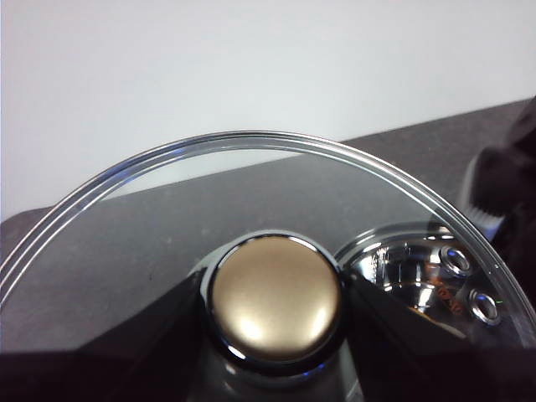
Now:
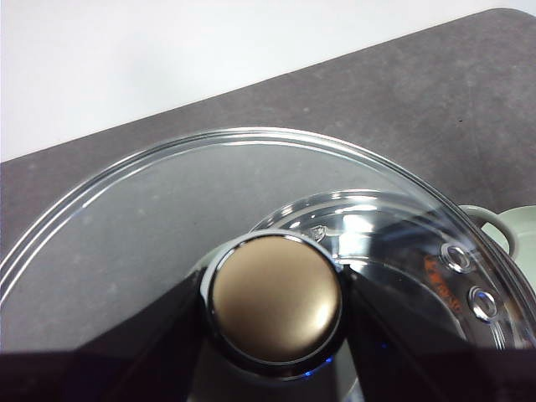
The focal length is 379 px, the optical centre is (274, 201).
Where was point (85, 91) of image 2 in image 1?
hidden
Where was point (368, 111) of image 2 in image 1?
[452, 168]
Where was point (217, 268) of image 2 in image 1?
moved
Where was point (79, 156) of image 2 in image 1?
[201, 186]
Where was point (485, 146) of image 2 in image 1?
out of view
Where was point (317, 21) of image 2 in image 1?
[408, 91]
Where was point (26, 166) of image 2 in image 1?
[160, 190]
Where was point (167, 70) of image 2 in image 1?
[278, 125]
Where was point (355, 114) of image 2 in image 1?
[439, 170]
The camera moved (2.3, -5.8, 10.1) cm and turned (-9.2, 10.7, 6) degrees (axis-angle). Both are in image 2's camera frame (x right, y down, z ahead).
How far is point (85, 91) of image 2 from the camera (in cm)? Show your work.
In image 1: hidden, so can't triangulate
Depth by eye ≈ 64.9 cm
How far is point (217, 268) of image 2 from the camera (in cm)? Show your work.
In image 1: it moved, so can't triangulate
Depth by eye ≈ 10.9 cm
